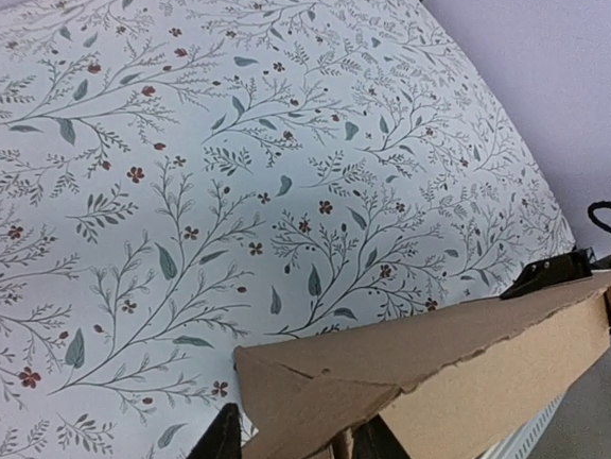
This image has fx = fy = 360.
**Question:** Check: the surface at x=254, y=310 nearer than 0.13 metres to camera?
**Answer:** No

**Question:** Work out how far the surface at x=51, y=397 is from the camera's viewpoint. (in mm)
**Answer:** 220 millimetres.

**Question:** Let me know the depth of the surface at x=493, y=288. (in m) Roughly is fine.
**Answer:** 0.46 metres from the camera.

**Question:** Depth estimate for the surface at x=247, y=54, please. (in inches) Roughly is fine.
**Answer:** It's about 17 inches away.

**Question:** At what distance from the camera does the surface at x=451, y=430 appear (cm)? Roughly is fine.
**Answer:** Roughly 14 centimetres.

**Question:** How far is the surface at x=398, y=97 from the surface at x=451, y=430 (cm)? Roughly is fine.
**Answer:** ~48 centimetres

